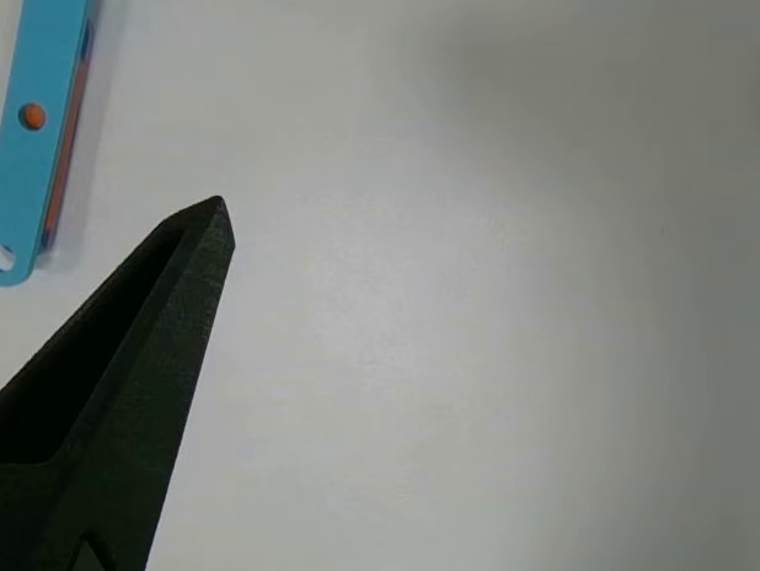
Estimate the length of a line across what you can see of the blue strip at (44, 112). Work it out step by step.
True span ≈ 2.1 cm
Endpoints: (4, 104), (67, 117)
Span in pixels = √((67 - 4)² + (117 - 104)²) = 64 px
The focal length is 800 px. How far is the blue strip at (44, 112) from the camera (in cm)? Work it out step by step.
Depth = focal length × true span / span in pixels = 800 × 2.1 / 64 = 26.2 cm
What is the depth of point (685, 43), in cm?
27.3
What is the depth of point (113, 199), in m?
0.283
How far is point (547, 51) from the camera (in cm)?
27.3
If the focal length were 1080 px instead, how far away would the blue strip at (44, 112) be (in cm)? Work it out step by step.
Depth = focal length × true span / span in pixels = 1080 × 2.1 / 64 = 35.4 cm
